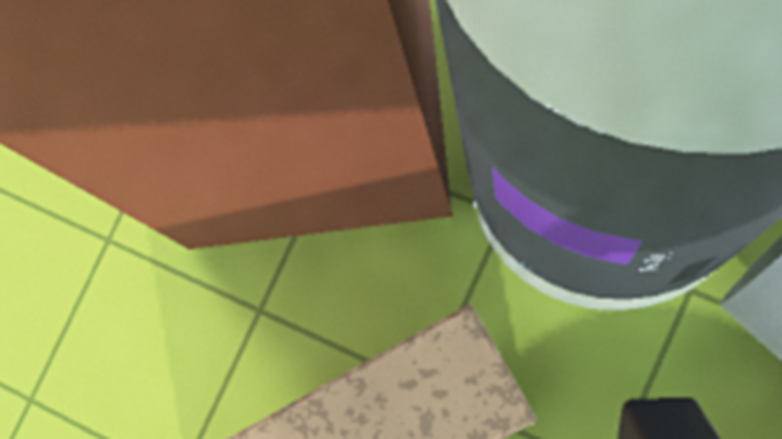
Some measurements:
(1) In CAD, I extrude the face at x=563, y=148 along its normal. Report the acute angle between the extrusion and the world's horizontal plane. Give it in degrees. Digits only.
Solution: 0
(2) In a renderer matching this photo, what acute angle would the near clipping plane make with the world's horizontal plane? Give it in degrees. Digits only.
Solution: 16
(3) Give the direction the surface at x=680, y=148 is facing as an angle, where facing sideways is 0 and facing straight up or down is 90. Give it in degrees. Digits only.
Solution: 1
